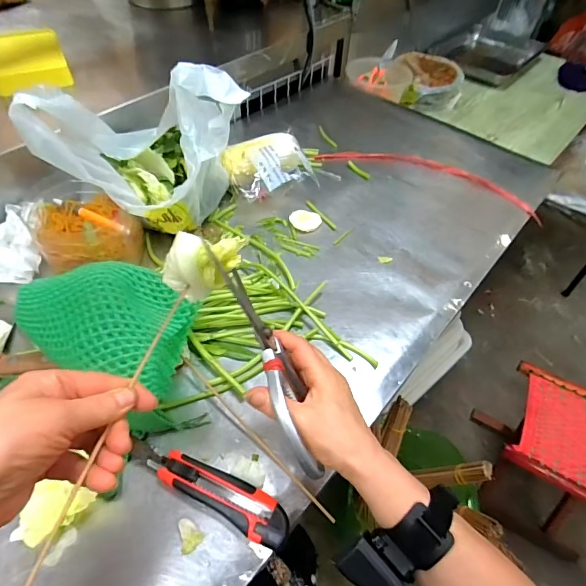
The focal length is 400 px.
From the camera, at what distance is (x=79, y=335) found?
1.338 feet

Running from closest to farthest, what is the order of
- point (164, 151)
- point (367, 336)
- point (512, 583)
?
point (512, 583) < point (367, 336) < point (164, 151)

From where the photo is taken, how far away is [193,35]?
1000mm

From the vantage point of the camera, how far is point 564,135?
3.748ft

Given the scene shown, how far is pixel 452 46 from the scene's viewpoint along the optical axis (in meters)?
1.492

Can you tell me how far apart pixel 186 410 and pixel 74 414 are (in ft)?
0.782

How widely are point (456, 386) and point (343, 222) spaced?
0.790 metres

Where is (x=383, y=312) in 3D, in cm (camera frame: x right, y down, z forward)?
(12.8, 2.7, 56.3)

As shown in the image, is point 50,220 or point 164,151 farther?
point 164,151

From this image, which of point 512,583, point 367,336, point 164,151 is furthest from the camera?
point 164,151

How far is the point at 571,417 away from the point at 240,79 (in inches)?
38.74

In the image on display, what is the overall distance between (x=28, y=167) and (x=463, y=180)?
0.751m

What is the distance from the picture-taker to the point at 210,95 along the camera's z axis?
53.9 cm

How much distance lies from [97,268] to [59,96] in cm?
19.4

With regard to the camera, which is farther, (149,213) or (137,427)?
(149,213)

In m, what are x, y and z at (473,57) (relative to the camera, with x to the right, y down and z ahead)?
(0.643, -0.840, 1.427)

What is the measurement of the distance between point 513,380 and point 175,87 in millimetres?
1199

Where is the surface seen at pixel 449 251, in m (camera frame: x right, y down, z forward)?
(0.255, -0.067, 0.650)

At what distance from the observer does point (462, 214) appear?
711 millimetres

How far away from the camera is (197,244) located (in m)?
0.323

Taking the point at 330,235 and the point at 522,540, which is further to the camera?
the point at 522,540

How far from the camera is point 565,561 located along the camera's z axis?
0.929 m

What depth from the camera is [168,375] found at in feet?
1.436
